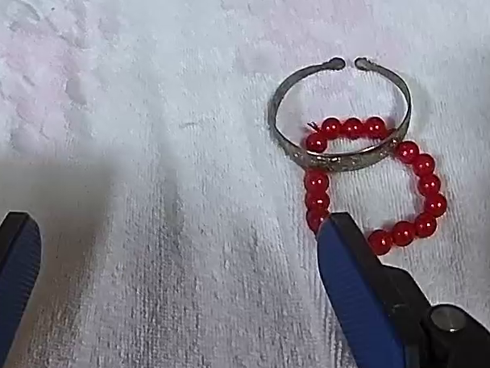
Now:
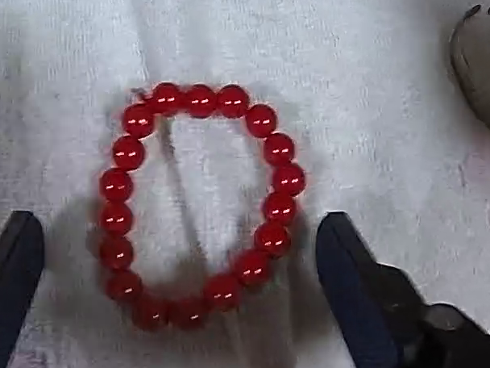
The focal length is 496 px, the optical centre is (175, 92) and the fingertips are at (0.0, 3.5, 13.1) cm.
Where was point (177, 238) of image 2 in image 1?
[295, 329]
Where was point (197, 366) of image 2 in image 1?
out of view
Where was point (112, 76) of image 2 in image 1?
[244, 215]
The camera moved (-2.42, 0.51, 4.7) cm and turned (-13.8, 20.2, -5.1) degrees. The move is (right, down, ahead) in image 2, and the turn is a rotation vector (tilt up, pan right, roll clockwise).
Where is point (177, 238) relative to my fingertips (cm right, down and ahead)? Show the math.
In image 1: (295, 329)
Lens distortion: too large to triangulate
Estimated depth ≈ 12.7 cm
Right of the camera = (x - centre x) · depth / focal length = (177 - 175) · 12.7 / 496 = 0.1 cm
Down from the camera = (y - centre y) · depth / focal length = (238 - 92) · 12.7 / 496 = 3.7 cm
Offset = (right, down, depth) - fingertips = (0.1, 3.7, 12.7) - (0.0, 3.5, 13.1) = (0.1, 0.2, -0.4) cm
If I closed now, would that point be between the fingertips? yes
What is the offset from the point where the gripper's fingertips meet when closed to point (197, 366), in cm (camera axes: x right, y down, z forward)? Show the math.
In image 1: out of view, so can't triangulate
Estimated depth ≈ 11.1 cm
Right of the camera ≈ 0.6 cm
Down from the camera ≈ 6.9 cm
Offset = (right, down, depth) - fingertips = (0.6, 6.9, 11.1) - (0.0, 3.5, 13.1) = (0.6, 3.4, -2.0) cm
If I closed now, would that point be between the fingertips? no
